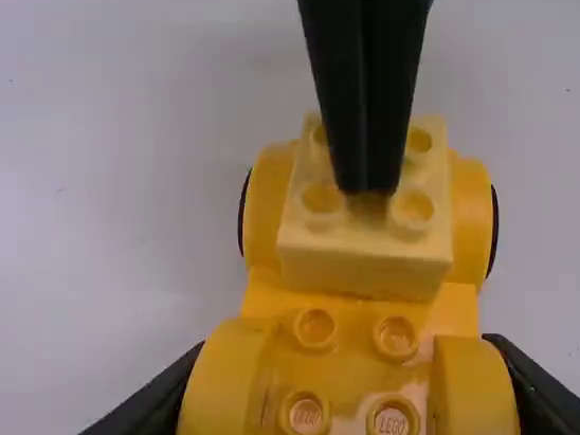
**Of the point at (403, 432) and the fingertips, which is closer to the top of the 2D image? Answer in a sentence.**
The fingertips are closer to the top edge than the point at (403, 432).

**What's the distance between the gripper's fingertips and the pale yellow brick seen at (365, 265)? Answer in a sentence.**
Distance from the claw tips to the pale yellow brick seen at (365, 265) is estimated at 3 centimeters.

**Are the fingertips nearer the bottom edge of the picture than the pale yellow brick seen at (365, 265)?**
Yes.

